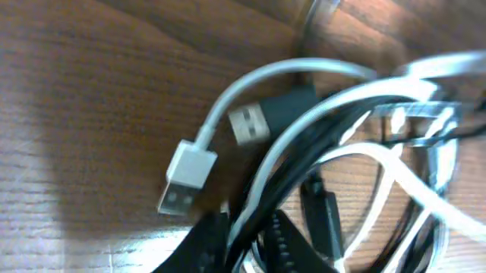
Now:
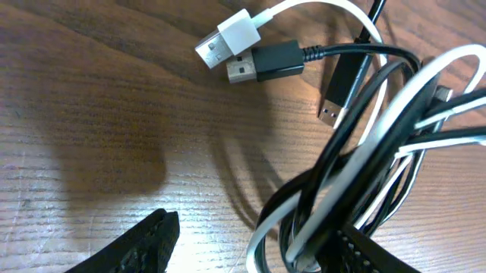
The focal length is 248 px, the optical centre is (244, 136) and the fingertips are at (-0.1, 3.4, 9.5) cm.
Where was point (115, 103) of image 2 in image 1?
[94, 72]
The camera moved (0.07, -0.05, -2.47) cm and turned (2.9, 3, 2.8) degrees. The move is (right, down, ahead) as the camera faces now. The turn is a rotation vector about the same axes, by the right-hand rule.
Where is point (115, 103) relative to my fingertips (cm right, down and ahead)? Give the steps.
Same point in image 1: (94, 72)
Lens distortion: small
With the camera's turn undone = (94, 72) rotated by (-2.9, -3, -2.8) degrees = (75, 91)
Disparity in x = 75 - 115 = -40 px
Pixels from centre = 75 - 244 = -169 px
Depth = (focal length * move right - pixels from centre * move ahead) / disparity = (248 * 0.07 - (-169) * (-2.47)) / (-40) = (17.36 - 417.43) / (-40) = -400.07 / (-40) = 10.0 cm
Right of the camera = (x - centre x) * depth / focal length = (115 - 244) * 10.0 / 248 = -5.2 cm
Down from the camera = (y - centre y) * depth / focal length = (103 - 136) * 10.0 / 248 = -1.3 cm
Offset = (right, down, depth) - fingertips = (-5.2, -1.3, 10.0) - (-0.1, 3.4, 9.5) = (-5.1, -4.7, 0.5) cm
Between the fingers? no
